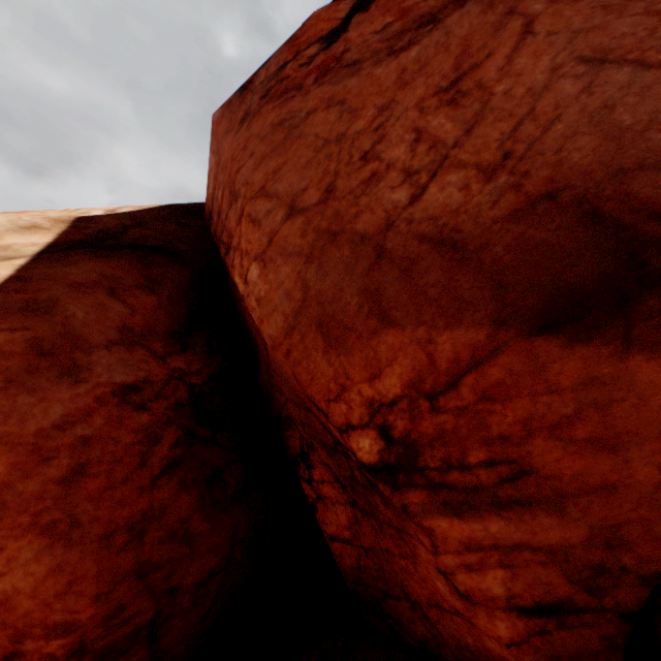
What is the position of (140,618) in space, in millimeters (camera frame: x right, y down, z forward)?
(-2688, 4080, 4688)

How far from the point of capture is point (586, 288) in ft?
9.32

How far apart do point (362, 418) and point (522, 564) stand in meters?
2.14

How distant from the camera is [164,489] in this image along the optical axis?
5.07 meters

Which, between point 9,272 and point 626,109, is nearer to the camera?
point 626,109

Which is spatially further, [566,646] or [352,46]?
[352,46]

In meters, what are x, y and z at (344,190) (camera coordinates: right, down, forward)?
(0.19, -1.90, 4.49)

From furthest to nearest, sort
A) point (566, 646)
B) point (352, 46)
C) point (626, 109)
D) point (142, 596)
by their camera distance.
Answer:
point (352, 46), point (142, 596), point (566, 646), point (626, 109)

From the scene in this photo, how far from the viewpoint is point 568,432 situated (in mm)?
2953

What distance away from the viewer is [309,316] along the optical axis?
4379 mm

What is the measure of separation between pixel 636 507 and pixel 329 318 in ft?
11.5

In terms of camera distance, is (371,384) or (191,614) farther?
(191,614)

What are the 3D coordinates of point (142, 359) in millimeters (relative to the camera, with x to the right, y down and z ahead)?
(-2983, 466, 5230)

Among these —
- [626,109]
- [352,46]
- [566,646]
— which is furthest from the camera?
[352,46]

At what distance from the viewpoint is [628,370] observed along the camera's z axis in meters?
2.73

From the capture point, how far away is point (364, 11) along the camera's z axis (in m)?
5.18

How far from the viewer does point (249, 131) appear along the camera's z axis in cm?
569

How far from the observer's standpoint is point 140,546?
470 centimetres

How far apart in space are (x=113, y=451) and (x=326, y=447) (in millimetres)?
3131

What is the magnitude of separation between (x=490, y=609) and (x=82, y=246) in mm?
7714

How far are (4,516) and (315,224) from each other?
17.6 ft

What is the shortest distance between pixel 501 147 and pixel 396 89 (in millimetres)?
2007

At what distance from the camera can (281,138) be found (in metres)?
5.08
